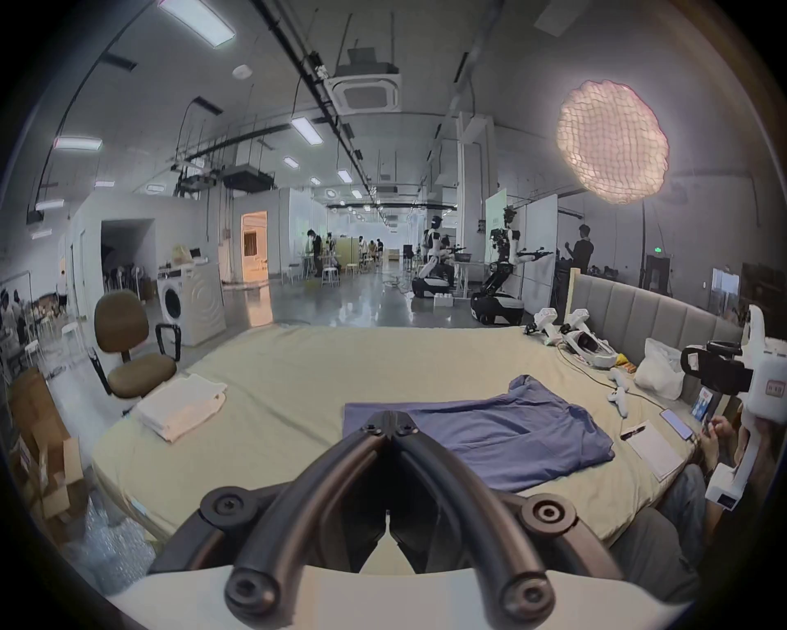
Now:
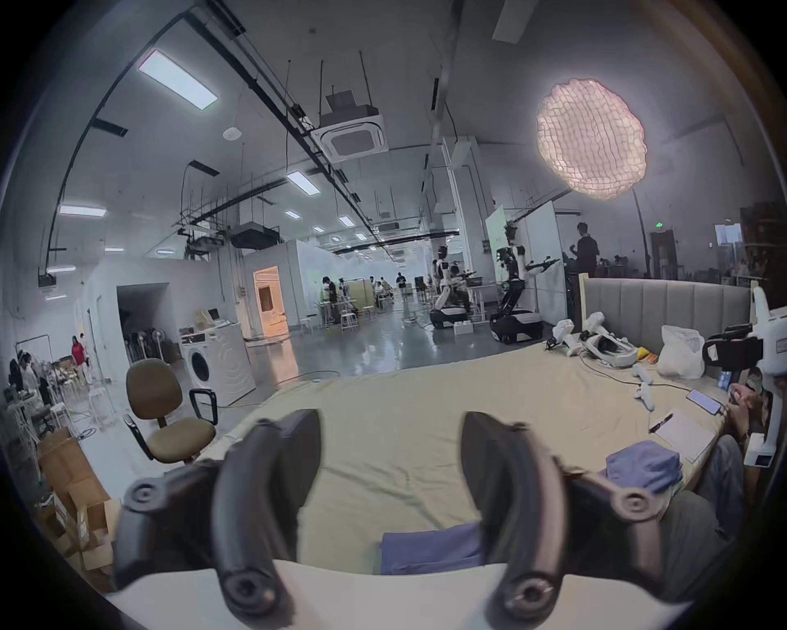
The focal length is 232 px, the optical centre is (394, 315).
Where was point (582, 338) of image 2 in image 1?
[562, 331]
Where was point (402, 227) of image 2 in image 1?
[401, 192]
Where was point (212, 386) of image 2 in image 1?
[180, 323]
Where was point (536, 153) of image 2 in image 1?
[551, 145]
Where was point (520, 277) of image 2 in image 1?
[510, 261]
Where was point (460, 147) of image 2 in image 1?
[475, 124]
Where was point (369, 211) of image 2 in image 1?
[370, 171]
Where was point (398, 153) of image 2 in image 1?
[410, 117]
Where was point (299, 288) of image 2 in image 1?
[285, 237]
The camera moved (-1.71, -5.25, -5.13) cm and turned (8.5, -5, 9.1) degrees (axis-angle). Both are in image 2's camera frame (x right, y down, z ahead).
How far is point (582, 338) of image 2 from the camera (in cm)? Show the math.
In image 1: (562, 331)
Lens distortion: too large to triangulate
Depth by eye ~ 107.3 cm
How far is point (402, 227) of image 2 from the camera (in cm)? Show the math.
In image 1: (401, 192)
Lens distortion: too large to triangulate
Depth by eye ~ 807.5 cm
